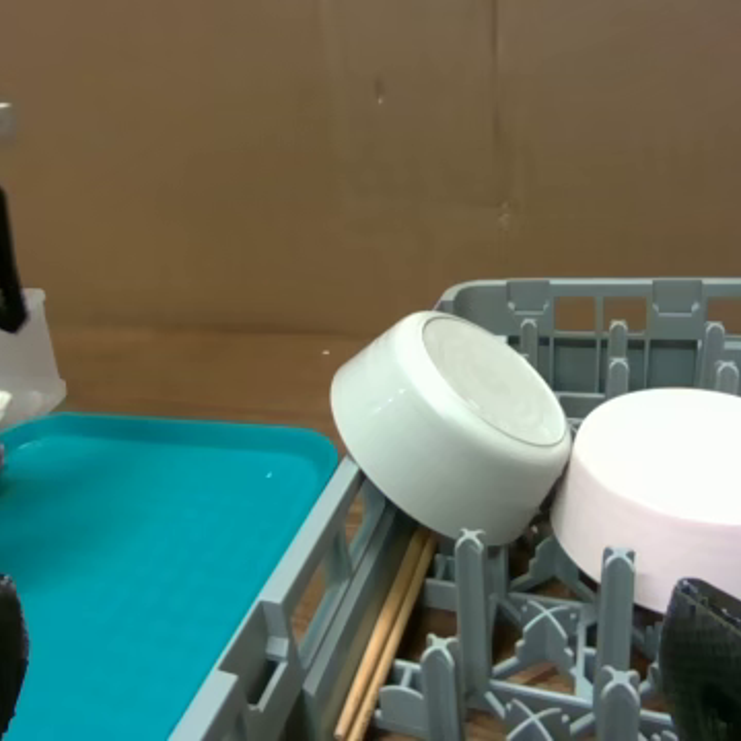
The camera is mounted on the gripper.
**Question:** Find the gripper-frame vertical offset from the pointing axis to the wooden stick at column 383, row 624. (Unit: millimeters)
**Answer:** Move 151mm down.

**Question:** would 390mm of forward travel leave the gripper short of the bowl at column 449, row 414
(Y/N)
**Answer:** N

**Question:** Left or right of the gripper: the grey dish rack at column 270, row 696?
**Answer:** For the grey dish rack at column 270, row 696, it's left.

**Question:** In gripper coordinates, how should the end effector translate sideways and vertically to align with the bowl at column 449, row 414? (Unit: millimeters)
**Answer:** It's 43mm to the right and 57mm down in the gripper's frame.

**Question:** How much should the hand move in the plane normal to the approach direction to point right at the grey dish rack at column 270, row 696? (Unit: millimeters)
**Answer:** You'd move 22mm to the left and 110mm down.

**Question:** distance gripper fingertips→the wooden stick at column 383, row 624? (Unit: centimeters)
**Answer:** 21.0cm away.

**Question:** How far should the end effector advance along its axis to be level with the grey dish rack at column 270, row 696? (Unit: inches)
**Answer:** 3.0in from the fingertips.

